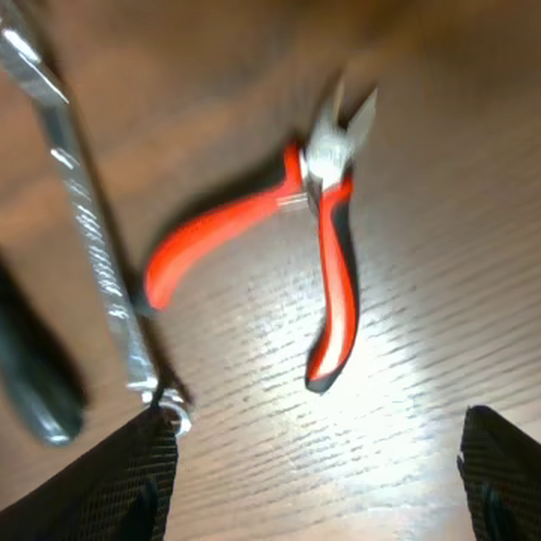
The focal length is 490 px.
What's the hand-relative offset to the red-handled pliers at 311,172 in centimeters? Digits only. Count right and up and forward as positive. (-0.2, 3.3, 8.9)
